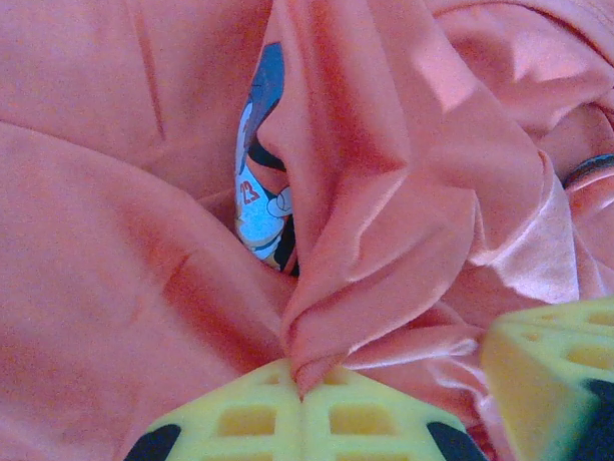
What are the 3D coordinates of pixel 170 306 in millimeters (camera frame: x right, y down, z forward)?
(-42, 23, 119)

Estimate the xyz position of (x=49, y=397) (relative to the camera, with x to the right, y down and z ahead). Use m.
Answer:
(-0.075, 0.049, 0.112)

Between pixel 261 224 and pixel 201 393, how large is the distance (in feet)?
0.188

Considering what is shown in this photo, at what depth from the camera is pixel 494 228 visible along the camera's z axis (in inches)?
5.70

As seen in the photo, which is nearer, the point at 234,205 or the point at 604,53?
the point at 234,205

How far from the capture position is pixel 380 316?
94 millimetres

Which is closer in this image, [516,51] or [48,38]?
[48,38]

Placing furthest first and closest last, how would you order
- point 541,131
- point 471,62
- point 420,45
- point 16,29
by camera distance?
1. point 541,131
2. point 471,62
3. point 420,45
4. point 16,29

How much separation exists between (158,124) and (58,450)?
103 mm

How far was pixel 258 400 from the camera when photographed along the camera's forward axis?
71mm

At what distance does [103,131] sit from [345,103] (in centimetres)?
6.9

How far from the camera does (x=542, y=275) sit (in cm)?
16.5

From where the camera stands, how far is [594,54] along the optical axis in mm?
187

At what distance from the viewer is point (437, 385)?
5.61 inches

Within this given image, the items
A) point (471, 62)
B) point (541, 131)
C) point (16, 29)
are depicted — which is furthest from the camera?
point (541, 131)

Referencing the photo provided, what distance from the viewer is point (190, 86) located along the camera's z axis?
0.392 ft

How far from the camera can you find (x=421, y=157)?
0.134 m

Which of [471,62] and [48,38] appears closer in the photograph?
[48,38]

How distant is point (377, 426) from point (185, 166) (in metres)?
0.091

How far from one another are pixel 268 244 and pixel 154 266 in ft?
0.114

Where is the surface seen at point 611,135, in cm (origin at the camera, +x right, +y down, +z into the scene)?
(15.7, -4.9, 20.4)

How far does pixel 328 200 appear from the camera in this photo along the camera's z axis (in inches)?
4.18

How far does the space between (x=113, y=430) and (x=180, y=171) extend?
0.272 feet
